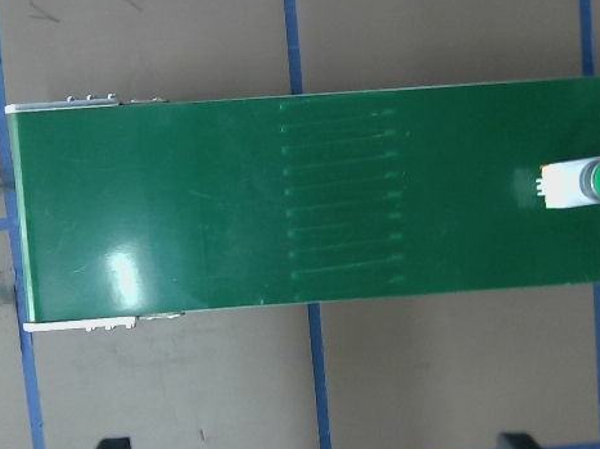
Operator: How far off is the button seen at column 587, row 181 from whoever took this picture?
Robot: As far as I can tell, the button seen at column 587, row 181 is 39 centimetres from the camera.
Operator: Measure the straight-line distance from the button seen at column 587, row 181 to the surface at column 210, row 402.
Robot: The segment joining the button seen at column 587, row 181 and the surface at column 210, row 402 has a length of 33 centimetres.
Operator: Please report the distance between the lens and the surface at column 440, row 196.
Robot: From where the picture was taken, the surface at column 440, row 196 is about 43 centimetres away.
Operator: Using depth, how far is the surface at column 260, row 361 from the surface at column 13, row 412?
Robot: The surface at column 260, row 361 and the surface at column 13, row 412 sit about 21 centimetres from each other.
